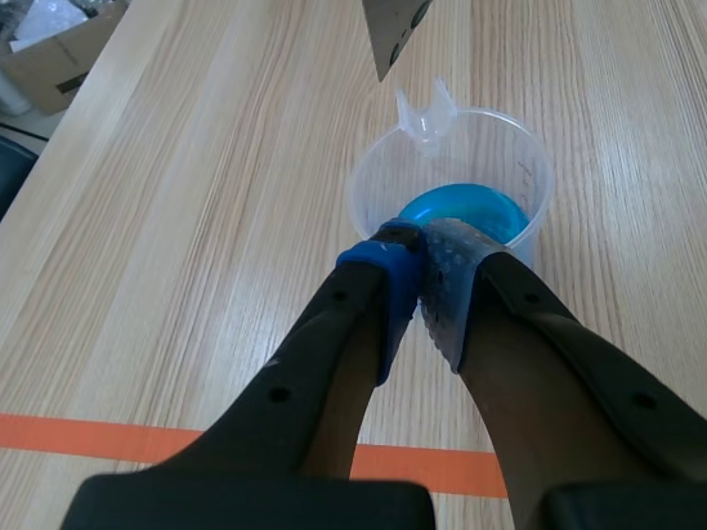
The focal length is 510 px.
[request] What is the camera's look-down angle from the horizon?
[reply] 56°.
